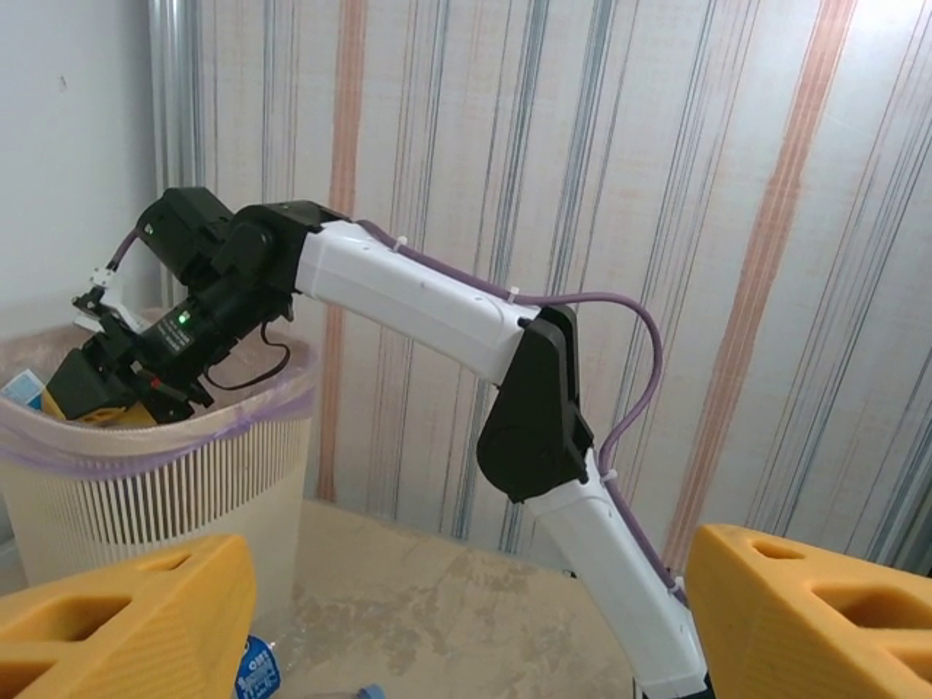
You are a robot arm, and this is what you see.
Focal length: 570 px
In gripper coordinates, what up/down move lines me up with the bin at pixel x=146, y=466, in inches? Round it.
Down: 7 in
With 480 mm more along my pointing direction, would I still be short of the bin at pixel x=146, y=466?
Nope
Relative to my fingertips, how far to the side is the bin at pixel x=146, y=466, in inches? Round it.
Left: 9 in
